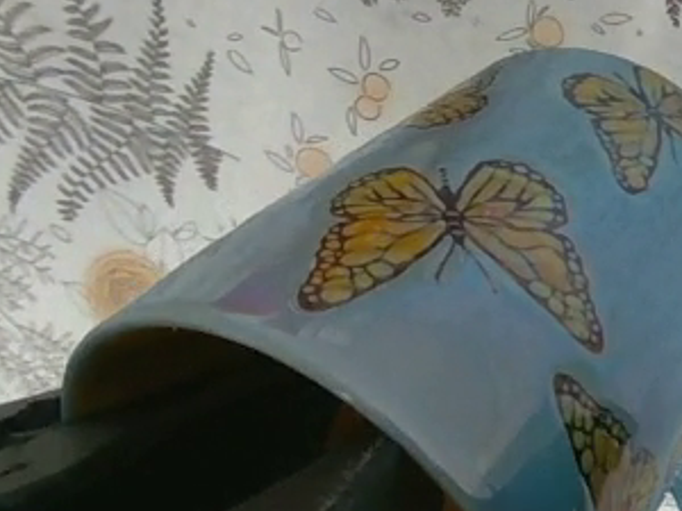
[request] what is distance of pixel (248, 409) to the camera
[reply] 6.7 inches
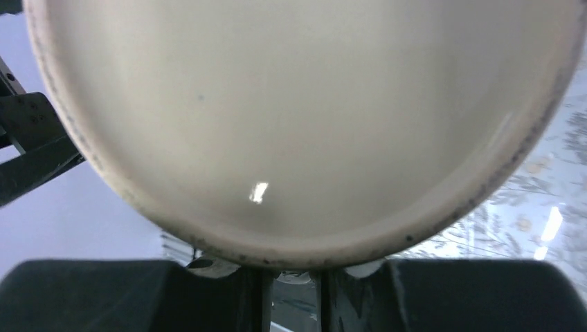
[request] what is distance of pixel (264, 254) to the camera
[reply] 2.8 inches
